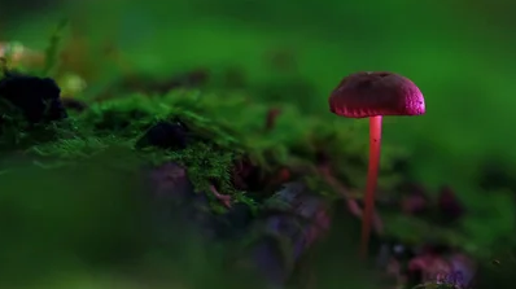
1. How far away does the mushroom sit from the point where this was shot? (Unit: centimeters) Leave out the unit.
13.1
2. Quick check: width of the mushroom? (Unit: centimeters) Leave out the unit.
1.2
3. From end to end, how long is the mushroom stem near (371, 183)? (Unit: centimeters) Leave out the unit.
1.9
4. Actual length of the mushroom, please. (Unit: centimeters) Leave out the unit.
2.5
